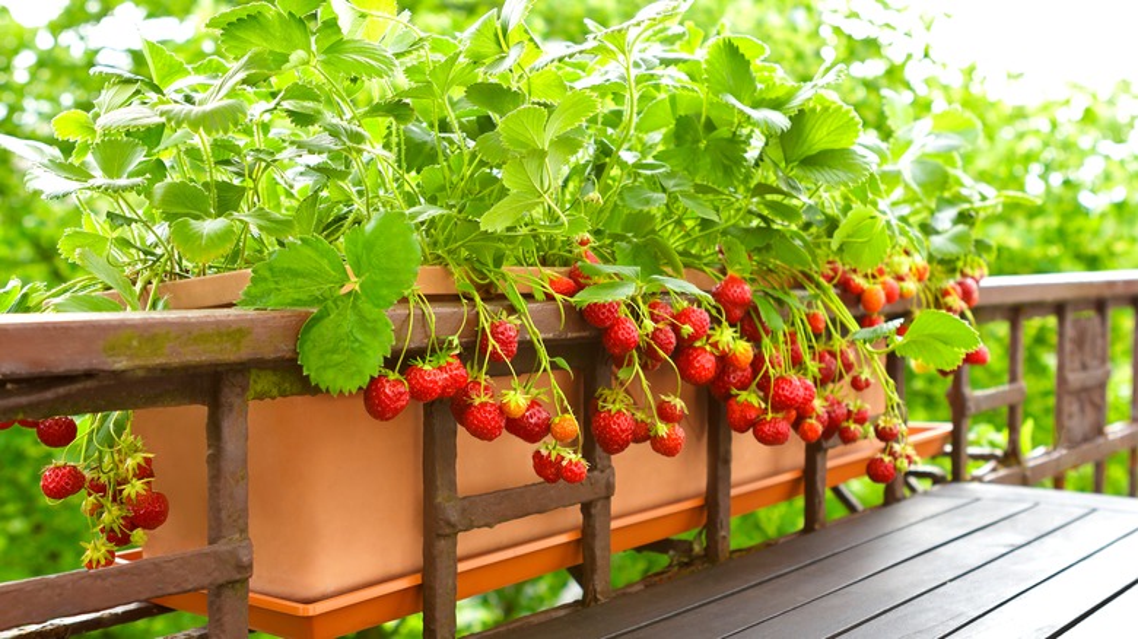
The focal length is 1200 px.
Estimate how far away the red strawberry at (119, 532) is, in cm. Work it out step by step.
Edge pixels: (106, 540), (135, 527)
True size: about 2.8 cm
Apparent size = sqrt((135 - 106)^2 + (540 - 527)^2) = 32 px
Depth = focal length * true size / apparent size = 1200 * 2.8 / 32 = 105.0 cm
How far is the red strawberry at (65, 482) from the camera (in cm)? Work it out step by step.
Edge pixels: (40, 481), (86, 481)
True size: about 3.9 cm
Apparent size = 86 - 40 = 46 px
Depth = focal length * true size / apparent size = 1200 * 3.9 / 46 = 101.7 cm
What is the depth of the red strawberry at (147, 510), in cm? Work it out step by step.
Edge pixels: (129, 510), (169, 510)
True size: about 3.5 cm
Apparent size = 169 - 129 = 40 px
Depth = focal length * true size / apparent size = 1200 * 3.5 / 40 = 105.0 cm
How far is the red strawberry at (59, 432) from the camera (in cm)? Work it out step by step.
Edge pixels: (35, 432), (77, 432)
True size: about 3.8 cm
Apparent size = 77 - 35 = 42 px
Depth = focal length * true size / apparent size = 1200 * 3.8 / 42 = 108.6 cm
